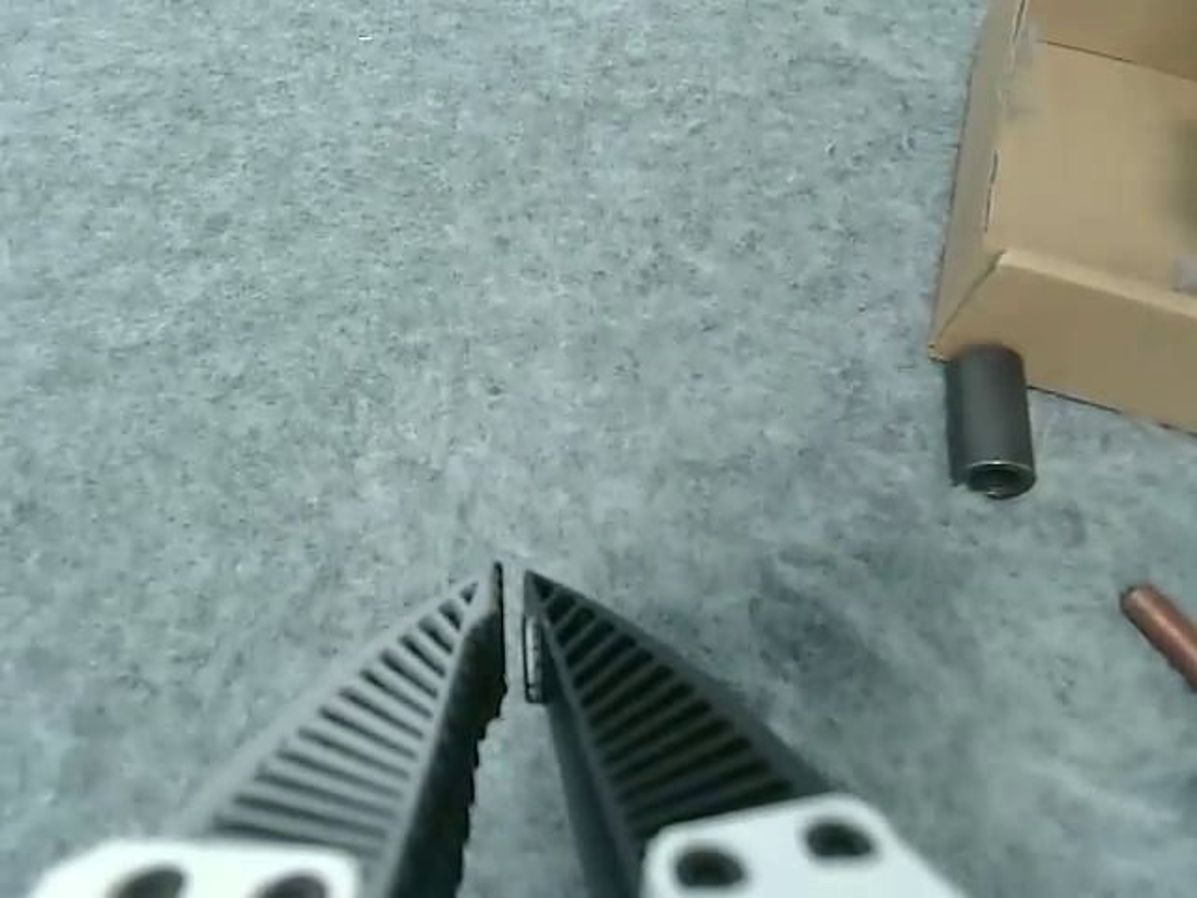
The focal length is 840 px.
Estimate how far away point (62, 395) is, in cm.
20.8
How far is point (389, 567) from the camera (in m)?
0.189
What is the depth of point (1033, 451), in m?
0.207
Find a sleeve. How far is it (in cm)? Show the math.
Pixel: (990, 421)
Edge pixels: (980, 344), (994, 498)
Apparent span = sqrt((994 - 980)^2 + (498 - 344)^2) = 155 px
Real span ≈ 4.0 cm
Depth = focal length * real span / apparent span = 840 * 4.0 / 155 = 21.7 cm
